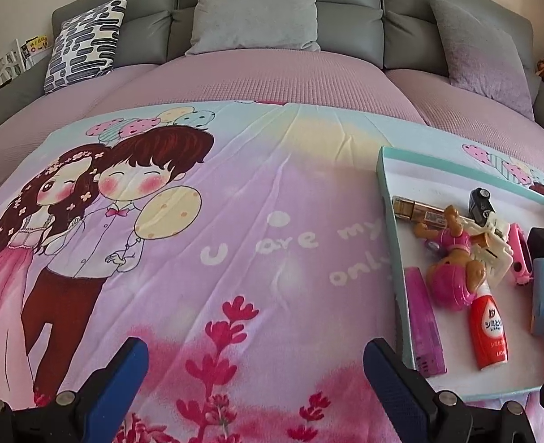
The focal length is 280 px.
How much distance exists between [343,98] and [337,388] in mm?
460

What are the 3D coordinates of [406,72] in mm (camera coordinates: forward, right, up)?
(745, 448, 511)

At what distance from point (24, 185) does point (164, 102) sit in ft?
0.958

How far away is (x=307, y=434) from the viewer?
116 mm

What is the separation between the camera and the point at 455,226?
0.561 ft

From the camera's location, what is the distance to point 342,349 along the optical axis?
0.154m

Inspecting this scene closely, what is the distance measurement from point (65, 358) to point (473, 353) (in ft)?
0.971

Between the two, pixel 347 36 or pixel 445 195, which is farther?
pixel 347 36

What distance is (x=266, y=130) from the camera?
0.331 m

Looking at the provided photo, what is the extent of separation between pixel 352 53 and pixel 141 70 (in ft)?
2.418

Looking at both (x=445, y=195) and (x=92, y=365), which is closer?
(x=92, y=365)

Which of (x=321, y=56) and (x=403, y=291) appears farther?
(x=321, y=56)

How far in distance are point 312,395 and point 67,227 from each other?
0.893 ft

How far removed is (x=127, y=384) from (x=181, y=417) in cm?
6.6

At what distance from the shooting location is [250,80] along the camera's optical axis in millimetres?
506

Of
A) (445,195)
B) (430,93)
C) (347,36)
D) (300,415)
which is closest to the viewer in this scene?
(300,415)

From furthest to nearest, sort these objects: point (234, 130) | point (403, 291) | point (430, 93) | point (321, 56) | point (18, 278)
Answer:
point (321, 56) > point (430, 93) > point (234, 130) > point (18, 278) > point (403, 291)

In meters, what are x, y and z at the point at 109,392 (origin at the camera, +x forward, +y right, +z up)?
(0.064, -0.052, -0.053)

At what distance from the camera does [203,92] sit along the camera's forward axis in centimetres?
47.7

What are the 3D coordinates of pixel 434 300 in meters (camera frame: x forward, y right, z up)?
(0.171, 0.121, -0.053)

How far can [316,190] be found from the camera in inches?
10.05

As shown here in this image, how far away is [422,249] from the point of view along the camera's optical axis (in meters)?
0.204

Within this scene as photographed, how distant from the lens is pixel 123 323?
0.529ft
